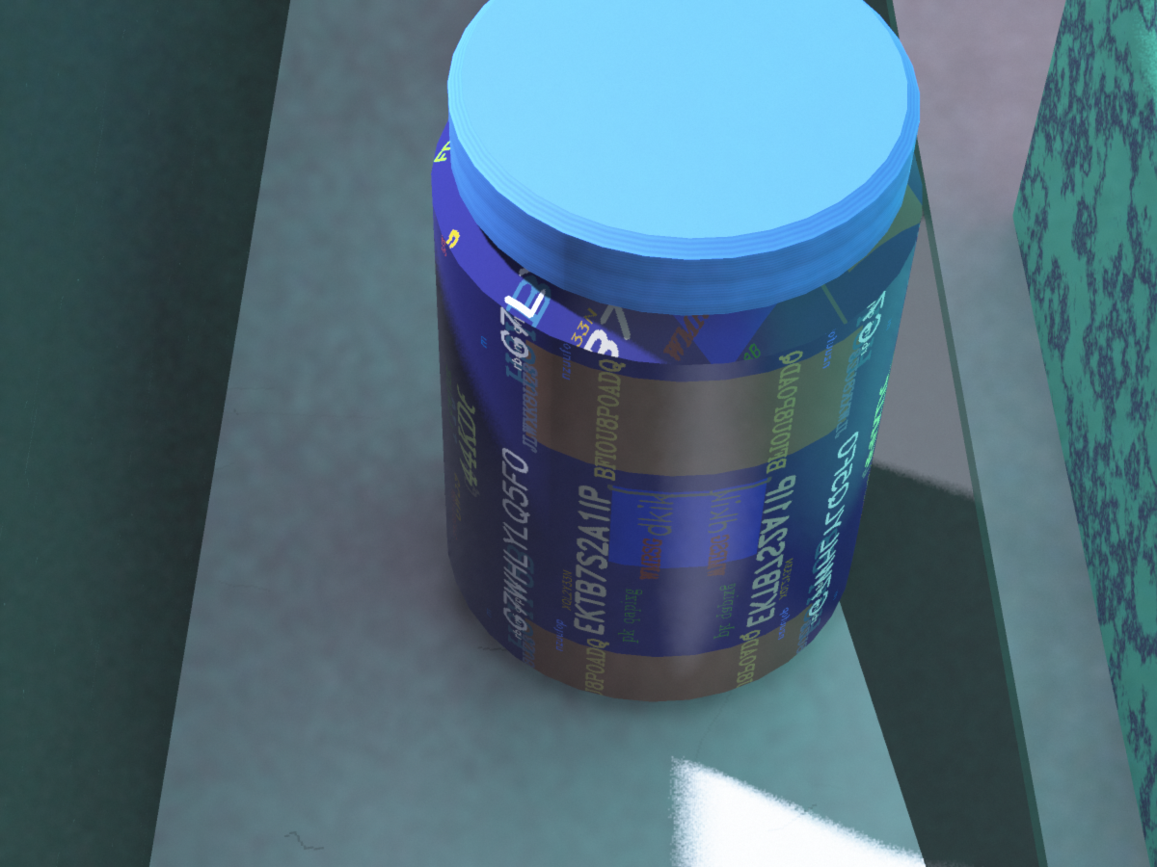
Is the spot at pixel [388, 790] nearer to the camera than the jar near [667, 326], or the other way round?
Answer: the jar near [667, 326]
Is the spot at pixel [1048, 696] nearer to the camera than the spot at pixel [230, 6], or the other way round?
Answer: the spot at pixel [230, 6]
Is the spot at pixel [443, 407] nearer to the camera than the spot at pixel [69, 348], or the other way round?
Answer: the spot at pixel [69, 348]
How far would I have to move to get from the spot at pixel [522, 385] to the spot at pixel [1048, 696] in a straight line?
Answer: 40.8 in
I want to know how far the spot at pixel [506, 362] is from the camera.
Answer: 12.5 in
